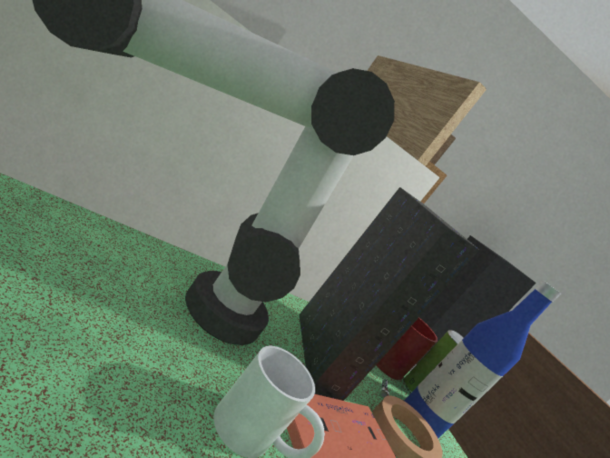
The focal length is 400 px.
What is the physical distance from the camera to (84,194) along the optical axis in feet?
2.52

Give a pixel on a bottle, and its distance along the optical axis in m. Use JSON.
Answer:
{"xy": [477, 362], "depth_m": 0.622}

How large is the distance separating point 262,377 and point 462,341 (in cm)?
40.8

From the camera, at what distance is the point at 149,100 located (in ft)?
2.37

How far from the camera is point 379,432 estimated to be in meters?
0.55

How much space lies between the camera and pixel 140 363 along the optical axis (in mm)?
410

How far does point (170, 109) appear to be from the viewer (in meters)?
0.74

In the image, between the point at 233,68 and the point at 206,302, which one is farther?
the point at 206,302

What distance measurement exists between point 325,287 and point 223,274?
0.702 feet

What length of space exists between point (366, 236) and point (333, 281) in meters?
0.09

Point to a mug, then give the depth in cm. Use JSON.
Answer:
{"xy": [267, 406], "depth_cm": 37.7}

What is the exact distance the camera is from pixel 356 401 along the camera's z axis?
60.9 centimetres

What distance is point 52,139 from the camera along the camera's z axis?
2.310 feet

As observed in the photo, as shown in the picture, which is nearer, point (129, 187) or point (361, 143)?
point (361, 143)

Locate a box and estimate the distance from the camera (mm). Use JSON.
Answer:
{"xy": [378, 293], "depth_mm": 536}

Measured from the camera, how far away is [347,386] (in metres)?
0.56

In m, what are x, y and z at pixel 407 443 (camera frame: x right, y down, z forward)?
(0.138, 0.291, 0.553)

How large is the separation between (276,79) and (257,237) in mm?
181

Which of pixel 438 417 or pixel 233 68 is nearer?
pixel 233 68

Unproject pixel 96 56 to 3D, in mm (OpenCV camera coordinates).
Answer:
(-351, -289, 666)
